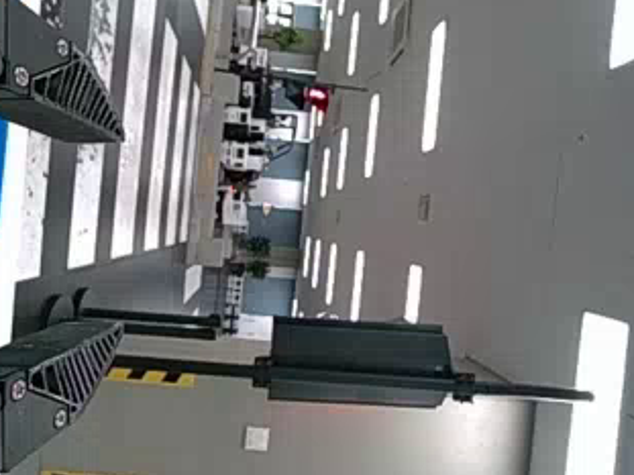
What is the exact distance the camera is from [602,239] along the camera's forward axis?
2.238 metres

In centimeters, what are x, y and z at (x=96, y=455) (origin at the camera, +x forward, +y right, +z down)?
(223.5, -117.1, 116.4)

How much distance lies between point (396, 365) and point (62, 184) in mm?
1877

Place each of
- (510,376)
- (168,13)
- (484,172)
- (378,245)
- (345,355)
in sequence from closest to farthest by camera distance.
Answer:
(345,355), (510,376), (484,172), (168,13), (378,245)

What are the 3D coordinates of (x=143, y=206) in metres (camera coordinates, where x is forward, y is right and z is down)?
(3.814, -1.558, -0.274)

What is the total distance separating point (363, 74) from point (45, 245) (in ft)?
21.290

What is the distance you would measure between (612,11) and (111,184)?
120.14 inches

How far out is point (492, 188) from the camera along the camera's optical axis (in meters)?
3.264

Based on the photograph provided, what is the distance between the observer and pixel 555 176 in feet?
8.584

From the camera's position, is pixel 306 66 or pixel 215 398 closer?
pixel 215 398

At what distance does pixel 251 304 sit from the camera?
1148.6 cm

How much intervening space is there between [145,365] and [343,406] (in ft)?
3.962

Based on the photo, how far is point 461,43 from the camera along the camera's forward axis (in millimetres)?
3993

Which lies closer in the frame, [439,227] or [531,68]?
[531,68]

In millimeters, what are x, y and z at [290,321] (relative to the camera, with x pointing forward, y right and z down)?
(1772, -112, 335)

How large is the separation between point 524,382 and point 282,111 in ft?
28.852

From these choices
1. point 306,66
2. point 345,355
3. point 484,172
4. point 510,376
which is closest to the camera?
point 345,355

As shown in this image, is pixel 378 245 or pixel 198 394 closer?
pixel 198 394

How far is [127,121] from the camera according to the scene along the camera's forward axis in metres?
3.123

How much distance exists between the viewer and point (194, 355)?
2489 millimetres

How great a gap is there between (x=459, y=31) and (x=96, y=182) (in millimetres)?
3349

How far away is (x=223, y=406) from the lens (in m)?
2.326

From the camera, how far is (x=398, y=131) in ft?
17.994
